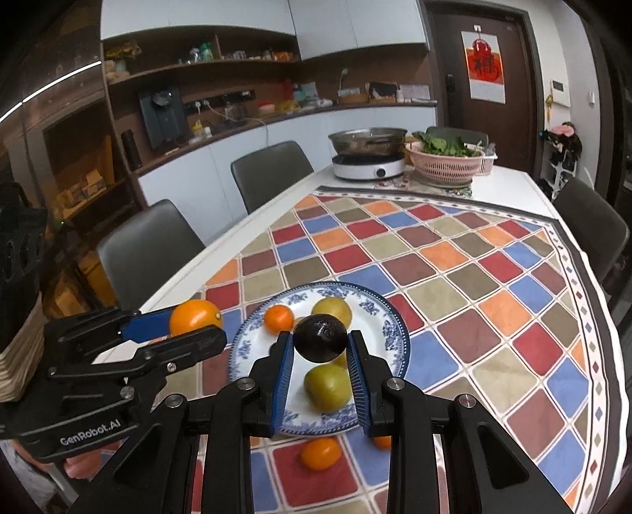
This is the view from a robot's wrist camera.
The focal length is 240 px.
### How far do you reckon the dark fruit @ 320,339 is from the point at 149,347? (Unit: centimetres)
8.7

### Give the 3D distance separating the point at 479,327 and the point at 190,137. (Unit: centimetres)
161.7

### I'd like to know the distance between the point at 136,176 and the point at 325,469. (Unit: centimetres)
107.5

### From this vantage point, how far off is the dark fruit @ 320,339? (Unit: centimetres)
11.5

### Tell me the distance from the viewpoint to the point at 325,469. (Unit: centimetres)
16.3

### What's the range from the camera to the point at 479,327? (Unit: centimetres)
25.9

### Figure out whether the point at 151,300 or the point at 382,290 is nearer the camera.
point at 382,290

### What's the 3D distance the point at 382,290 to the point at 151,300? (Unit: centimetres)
45.8

